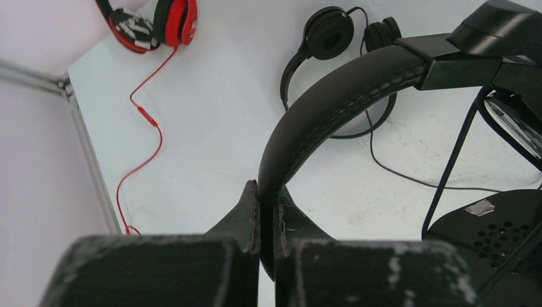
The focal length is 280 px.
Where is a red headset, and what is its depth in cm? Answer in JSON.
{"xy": [140, 35], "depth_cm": 47.7}
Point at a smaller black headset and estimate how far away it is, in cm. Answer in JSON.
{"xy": [328, 32], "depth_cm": 36.3}
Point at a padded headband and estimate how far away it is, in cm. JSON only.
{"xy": [385, 71], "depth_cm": 9.1}
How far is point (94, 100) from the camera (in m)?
0.559
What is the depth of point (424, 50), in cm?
9.0
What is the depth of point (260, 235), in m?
0.077
